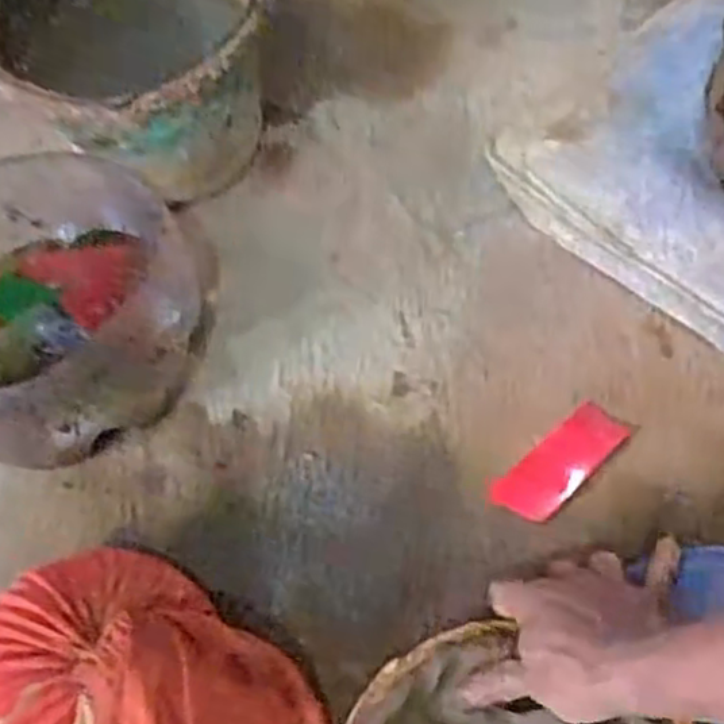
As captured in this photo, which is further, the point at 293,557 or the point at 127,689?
the point at 293,557

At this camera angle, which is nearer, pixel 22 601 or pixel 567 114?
pixel 22 601

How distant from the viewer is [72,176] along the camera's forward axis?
79.9 centimetres

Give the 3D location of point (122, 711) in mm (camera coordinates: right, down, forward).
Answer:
(-137, 200, 538)

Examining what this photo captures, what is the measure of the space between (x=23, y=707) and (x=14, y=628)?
0.171ft

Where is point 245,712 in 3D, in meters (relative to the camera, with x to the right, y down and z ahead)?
(-0.070, 0.210, 0.559)

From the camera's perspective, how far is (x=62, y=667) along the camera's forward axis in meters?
0.573

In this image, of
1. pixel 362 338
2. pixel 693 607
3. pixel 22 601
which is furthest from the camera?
pixel 362 338

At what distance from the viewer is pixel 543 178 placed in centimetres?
83.7

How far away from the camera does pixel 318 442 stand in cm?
71.7

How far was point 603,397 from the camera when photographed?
70.9 centimetres

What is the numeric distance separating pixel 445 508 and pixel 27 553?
31.3 cm

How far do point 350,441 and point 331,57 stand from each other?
18.33 inches

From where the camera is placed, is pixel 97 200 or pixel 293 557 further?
pixel 97 200

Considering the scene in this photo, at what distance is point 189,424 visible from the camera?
2.478 feet

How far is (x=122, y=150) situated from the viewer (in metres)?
0.826

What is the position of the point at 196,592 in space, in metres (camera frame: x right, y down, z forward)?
(-0.112, 0.156, 0.640)

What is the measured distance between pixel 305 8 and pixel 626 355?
1.714ft

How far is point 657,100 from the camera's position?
85.2cm

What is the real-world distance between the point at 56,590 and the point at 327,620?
176 mm

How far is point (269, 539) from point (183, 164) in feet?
1.180

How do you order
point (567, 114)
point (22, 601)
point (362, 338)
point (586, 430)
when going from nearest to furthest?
point (22, 601), point (586, 430), point (362, 338), point (567, 114)

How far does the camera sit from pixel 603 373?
719mm
